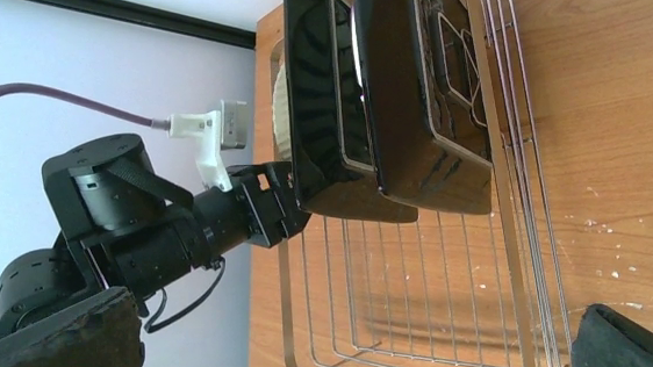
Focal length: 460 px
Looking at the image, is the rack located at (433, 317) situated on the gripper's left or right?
right
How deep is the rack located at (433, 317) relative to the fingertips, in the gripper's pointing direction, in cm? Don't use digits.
twenty-nine centimetres
